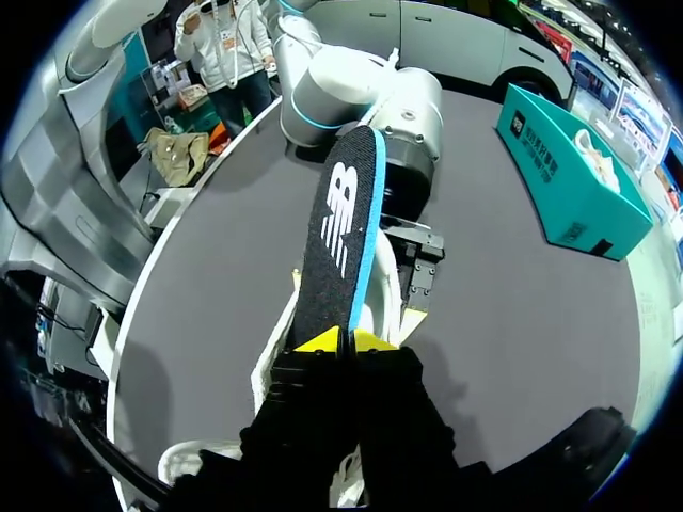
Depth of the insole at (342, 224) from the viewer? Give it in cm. 12.0
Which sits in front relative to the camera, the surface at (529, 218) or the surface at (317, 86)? surface at (317, 86)
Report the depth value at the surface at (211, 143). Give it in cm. 186.4
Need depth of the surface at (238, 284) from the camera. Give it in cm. 25.2
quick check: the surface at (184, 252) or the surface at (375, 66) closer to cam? surface at (375, 66)
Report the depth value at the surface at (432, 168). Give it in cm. 16.5
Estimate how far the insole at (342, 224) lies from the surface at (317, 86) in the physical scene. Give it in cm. 21.8
